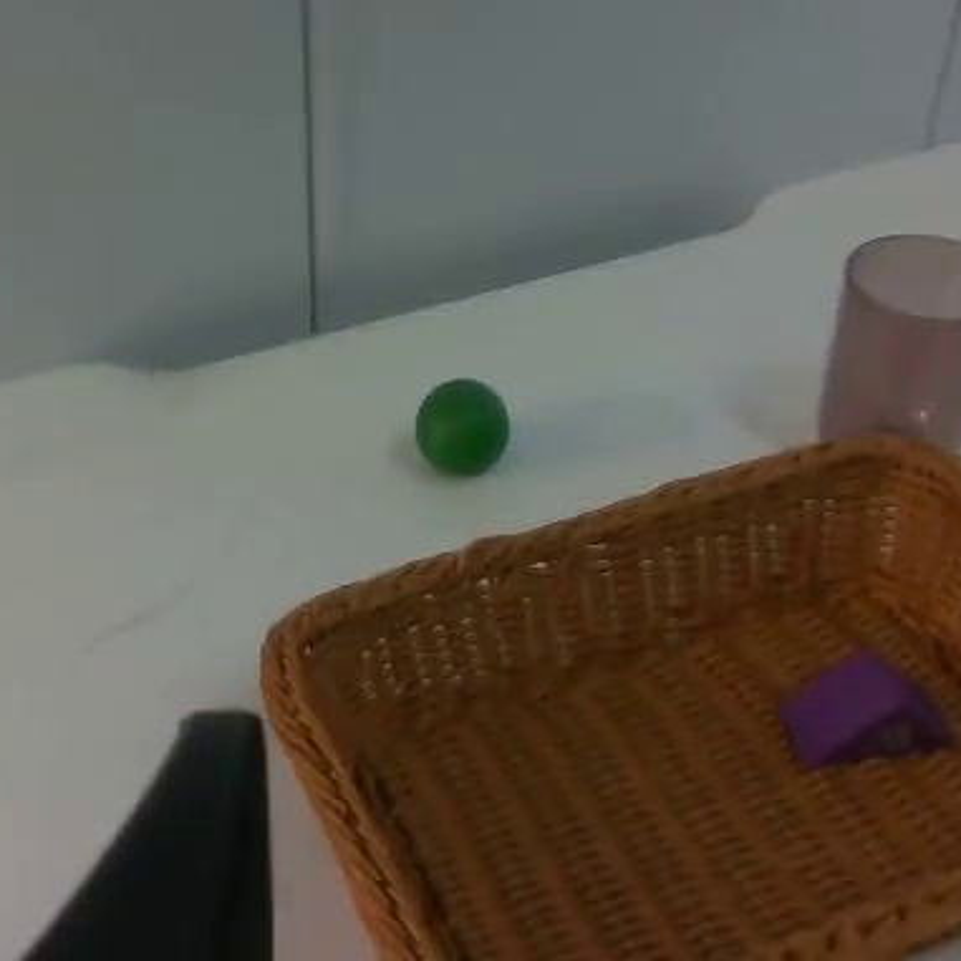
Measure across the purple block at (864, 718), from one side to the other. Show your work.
Actual size ≈ 3.7 cm
Opposite edges: (856, 654), (870, 757)
Size in pixels = √((870 − 856)² + (757 − 654)²) = 104 px
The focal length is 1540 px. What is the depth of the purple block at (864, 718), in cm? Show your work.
Distance from the camera = focal length × actual size / size in pixels = 1540 × 3.7 / 104 = 54.8 cm
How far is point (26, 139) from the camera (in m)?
0.76
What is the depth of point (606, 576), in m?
0.62
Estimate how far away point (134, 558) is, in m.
0.70
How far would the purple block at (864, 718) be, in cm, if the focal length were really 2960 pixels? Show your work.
Distance from the camera = focal length × actual size / size in pixels = 2960 × 3.7 / 104 = 105.3 cm
